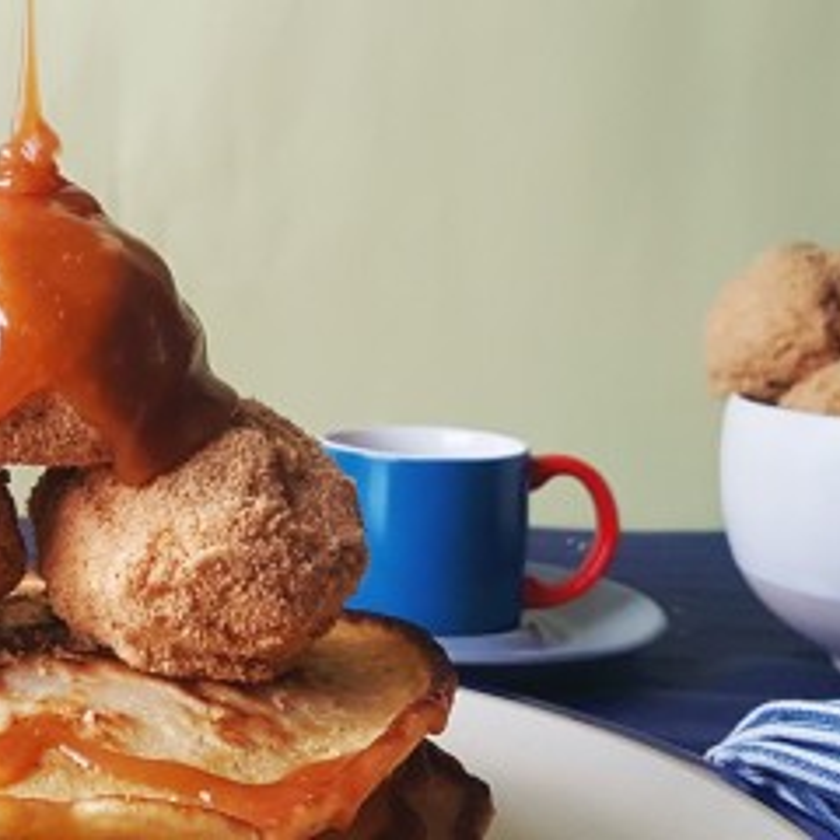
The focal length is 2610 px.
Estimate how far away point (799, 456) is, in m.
0.702
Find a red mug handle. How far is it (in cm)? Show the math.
Location: (600, 537)
Opposite edges: (572, 600), (579, 460)
Size in pixels = sqrt((579 - 572)^2 + (600 - 460)^2) = 140 px
Physical size ≈ 4.0 cm
Depth = focal length * physical size / size in pixels = 2610 * 4.0 / 140 = 74.6 cm
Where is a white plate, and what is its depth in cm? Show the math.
Location: (568, 628)
Opposite edges: (449, 652), (663, 610)
Size in pixels = sqrt((663 - 449)^2 + (652 - 610)^2) = 218 px
Physical size ≈ 6.1 cm
Depth = focal length * physical size / size in pixels = 2610 * 6.1 / 218 = 73.0 cm
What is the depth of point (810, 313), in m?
0.727
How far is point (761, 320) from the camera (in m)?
0.735
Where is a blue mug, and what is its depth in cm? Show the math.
Location: (460, 526)
Opposite edges: (327, 453), (603, 575)
Size in pixels = sqrt((603 - 327)^2 + (575 - 453)^2) = 302 px
Physical size ≈ 8.3 cm
Depth = focal length * physical size / size in pixels = 2610 * 8.3 / 302 = 71.7 cm
